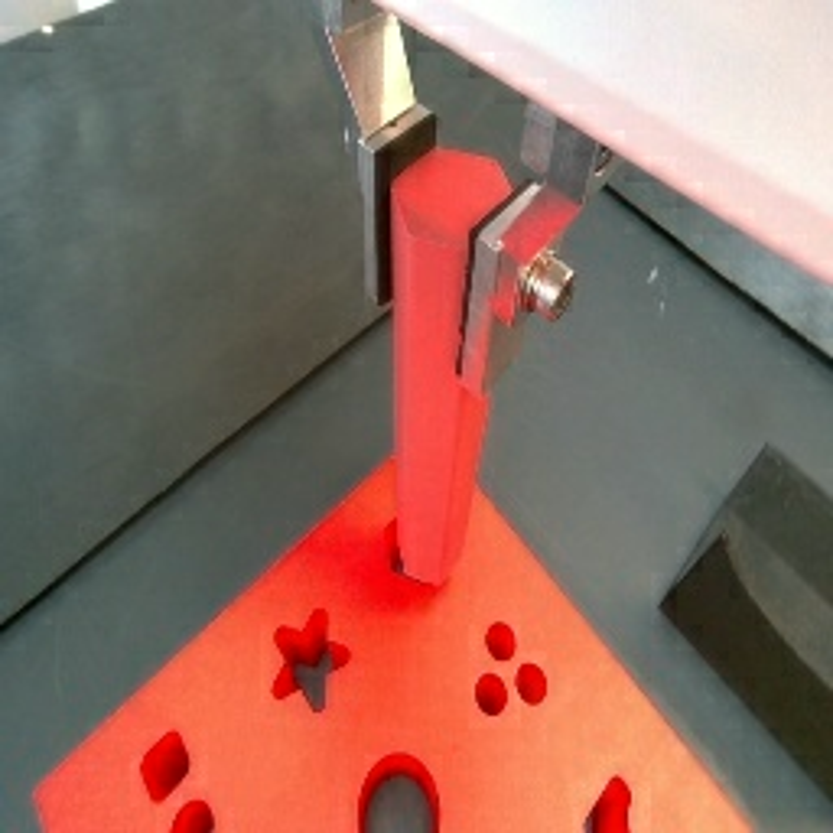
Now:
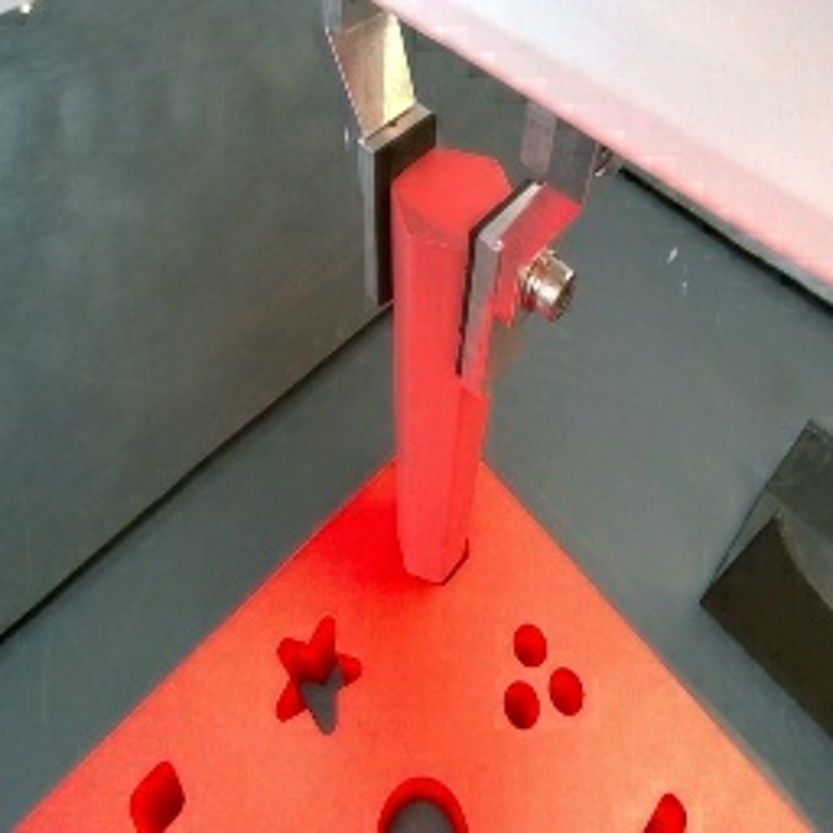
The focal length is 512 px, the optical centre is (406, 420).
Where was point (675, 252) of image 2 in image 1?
[655, 272]
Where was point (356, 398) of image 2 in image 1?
[350, 402]
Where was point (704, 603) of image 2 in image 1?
[662, 608]
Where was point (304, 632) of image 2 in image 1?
[298, 621]
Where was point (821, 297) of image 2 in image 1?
[790, 326]
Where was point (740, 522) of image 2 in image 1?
[700, 534]
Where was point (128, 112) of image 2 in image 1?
[142, 128]
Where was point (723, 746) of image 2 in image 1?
[667, 736]
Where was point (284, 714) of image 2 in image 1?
[280, 693]
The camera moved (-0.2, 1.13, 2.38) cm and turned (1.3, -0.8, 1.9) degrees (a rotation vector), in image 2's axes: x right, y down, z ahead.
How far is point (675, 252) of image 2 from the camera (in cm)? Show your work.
In image 1: (655, 272)
Lens distortion: small, but non-square pixels can throw off triangulation
Estimated depth ≈ 41.7 cm
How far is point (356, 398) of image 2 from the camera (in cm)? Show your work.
In image 1: (350, 402)
Lens distortion: small
Without the rotation = (350, 402) rotated by (-1.3, 0.8, -1.9) degrees = (357, 415)
Shift in y = 415 - 398 = 17 px
Pixels from centre = 415 - 420 = -5 px
Depth = (focal length * move down - pixels from centre * move ahead) / shift = (512 * 1.13 - (-5) * 2.38) / 17 = (578.56 - (-11.9)) / 17 = 590.46 / 17 = 34.7 cm
